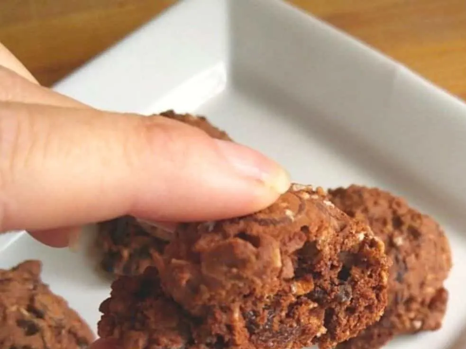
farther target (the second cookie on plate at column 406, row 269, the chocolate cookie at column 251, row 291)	second cookie on plate
